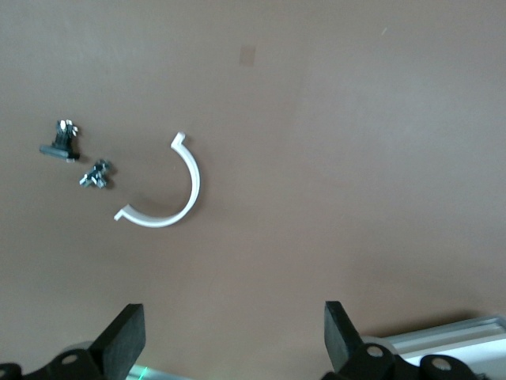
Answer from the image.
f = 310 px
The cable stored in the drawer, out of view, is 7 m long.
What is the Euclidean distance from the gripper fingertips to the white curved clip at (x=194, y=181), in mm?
roughly 384 millimetres

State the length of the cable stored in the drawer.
7 m

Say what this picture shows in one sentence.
A robot gripper's dark fingers reach in at the bottom of the view, over a plain surface holding a white curved piece and two small dark and shiny metallic-looking parts.

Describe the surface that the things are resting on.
They are on a smooth, plain, brownish-grey surface.

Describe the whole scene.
A white C-shaped piece lies on a plain brownish-grey surface, with two small parts to its left, one mostly black and the other dark and shiny. Two black gripper fingers come in from the bottom edge. A pale, metallic-looking object is partly visible in the lower right corner.

